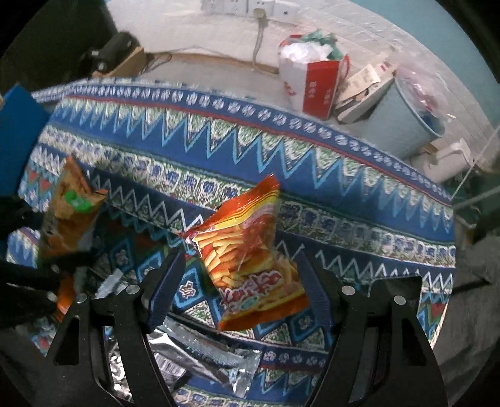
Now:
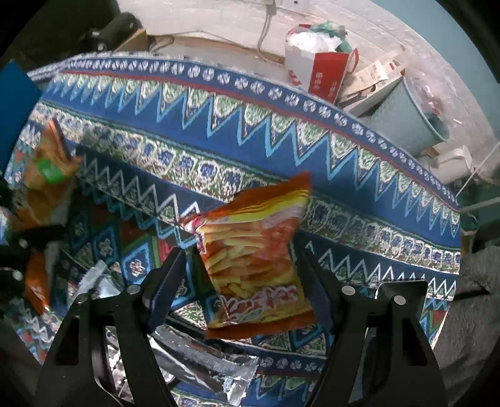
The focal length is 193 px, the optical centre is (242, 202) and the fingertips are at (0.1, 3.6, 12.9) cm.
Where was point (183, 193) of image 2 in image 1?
[189, 207]
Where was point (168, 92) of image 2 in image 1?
[171, 118]
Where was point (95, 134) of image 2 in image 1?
[106, 157]
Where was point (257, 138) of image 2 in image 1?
[250, 156]
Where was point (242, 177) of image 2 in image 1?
[239, 191]
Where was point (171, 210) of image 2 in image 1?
[179, 223]
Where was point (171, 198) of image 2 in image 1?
[179, 213]
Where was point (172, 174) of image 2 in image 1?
[178, 192]
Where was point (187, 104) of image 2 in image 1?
[188, 128]
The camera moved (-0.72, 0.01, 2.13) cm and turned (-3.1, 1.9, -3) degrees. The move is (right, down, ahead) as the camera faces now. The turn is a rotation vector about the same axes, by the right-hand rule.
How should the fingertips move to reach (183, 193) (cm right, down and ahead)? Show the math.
In image 1: (189, 207)
Lens distortion: small
With the camera's turn undone = (189, 207) rotated by (3.1, -1.9, 3) degrees = (182, 194)
Parallax in x = 182 - 183 = -1 px, too small to triangulate
Depth: about 13.6 cm
Right of the camera: about -4.3 cm
Down from the camera: about -0.7 cm
From the fingertips = (right, down, depth) - fingertips = (-4.3, -0.7, 13.6) - (0.1, 3.6, 12.9) = (-4.4, -4.3, 0.7) cm
Is that point where the fingertips would close? no
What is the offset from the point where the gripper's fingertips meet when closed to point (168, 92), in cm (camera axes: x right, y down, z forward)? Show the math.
In image 1: (171, 118)
Lens distortion: too large to triangulate
Depth: about 13.5 cm
Right of the camera: about -6.2 cm
Down from the camera: about -9.3 cm
From the fingertips = (right, down, depth) - fingertips = (-6.2, -9.3, 13.5) - (0.1, 3.6, 12.9) = (-6.3, -12.9, 0.6) cm
Is that point where the fingertips would close? no
